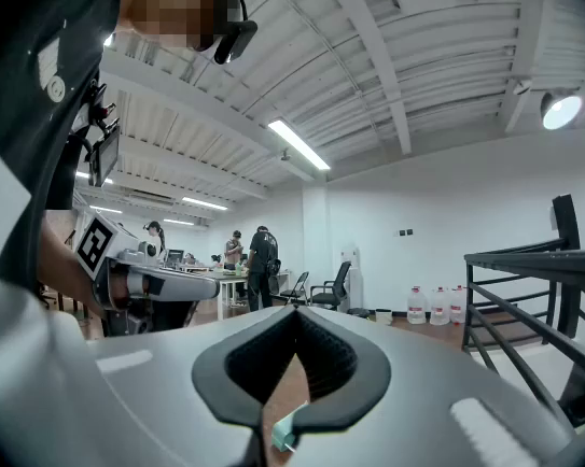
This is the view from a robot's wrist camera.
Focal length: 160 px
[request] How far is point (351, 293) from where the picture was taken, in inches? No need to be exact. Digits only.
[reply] 95
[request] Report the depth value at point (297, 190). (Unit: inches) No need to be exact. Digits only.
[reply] 148
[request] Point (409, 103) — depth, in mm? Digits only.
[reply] 1537
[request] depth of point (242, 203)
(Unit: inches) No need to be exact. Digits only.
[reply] 198
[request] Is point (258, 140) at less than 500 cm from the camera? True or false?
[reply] true
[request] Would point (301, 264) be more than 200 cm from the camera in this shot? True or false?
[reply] true
